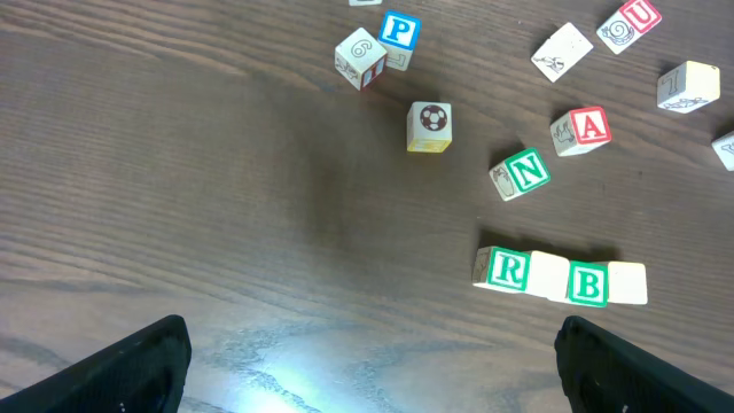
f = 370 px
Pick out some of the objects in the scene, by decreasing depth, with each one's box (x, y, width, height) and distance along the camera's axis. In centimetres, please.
wooden alphabet block: [596, 0, 66, 54]; 31.7 cm
wooden alphabet block: [657, 61, 63, 53]; 30.9 cm
wooden alphabet block: [531, 23, 62, 60]; 30.7 cm
wooden alphabet block: [378, 10, 43, 61]; 29.5 cm
wooden alphabet block: [550, 107, 62, 49]; 29.3 cm
wooden alphabet block: [335, 28, 51, 63]; 28.8 cm
wooden alphabet block: [489, 148, 61, 53]; 28.3 cm
wooden alphabet block: [407, 102, 45, 51]; 28.2 cm
wooden alphabet block: [598, 262, 50, 43]; 27.3 cm
wooden alphabet block: [568, 262, 41, 45]; 27.1 cm
wooden alphabet block: [525, 251, 45, 50]; 27.0 cm
wooden alphabet block: [473, 247, 57, 47]; 26.8 cm

